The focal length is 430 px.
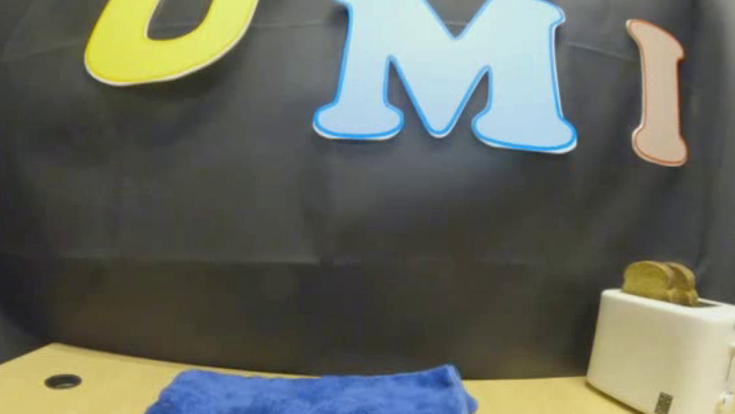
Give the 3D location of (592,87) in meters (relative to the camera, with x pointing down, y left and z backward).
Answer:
(-0.259, -0.389, -0.664)

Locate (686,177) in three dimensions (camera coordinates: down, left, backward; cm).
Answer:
(-9.4, -61.5, -66.7)

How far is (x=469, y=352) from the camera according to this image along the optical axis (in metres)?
0.63

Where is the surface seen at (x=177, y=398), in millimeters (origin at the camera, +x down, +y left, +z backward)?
(234, 225, -407)

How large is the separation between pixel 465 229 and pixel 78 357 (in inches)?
27.77

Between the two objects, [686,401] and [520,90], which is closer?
[686,401]

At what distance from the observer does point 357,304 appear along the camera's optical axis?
626 mm

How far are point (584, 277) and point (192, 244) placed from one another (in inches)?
25.04

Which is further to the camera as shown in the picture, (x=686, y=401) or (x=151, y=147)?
(x=151, y=147)

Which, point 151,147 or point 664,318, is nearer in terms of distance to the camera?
point 664,318

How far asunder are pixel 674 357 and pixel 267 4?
87.7 cm

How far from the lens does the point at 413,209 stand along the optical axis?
2.078 feet

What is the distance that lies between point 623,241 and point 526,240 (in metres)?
0.19

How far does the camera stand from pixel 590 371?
0.59 metres

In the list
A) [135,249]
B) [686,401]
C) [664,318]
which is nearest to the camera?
[686,401]

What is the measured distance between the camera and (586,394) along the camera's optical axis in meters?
0.54

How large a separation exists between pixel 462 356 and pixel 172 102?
26.15 inches

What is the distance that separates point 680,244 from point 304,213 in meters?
0.69

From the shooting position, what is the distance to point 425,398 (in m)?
0.47

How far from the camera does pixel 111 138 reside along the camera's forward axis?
0.62 meters

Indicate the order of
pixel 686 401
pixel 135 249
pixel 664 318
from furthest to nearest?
1. pixel 135 249
2. pixel 664 318
3. pixel 686 401

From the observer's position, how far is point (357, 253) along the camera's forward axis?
0.63 metres

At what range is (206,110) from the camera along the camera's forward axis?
63.7 cm
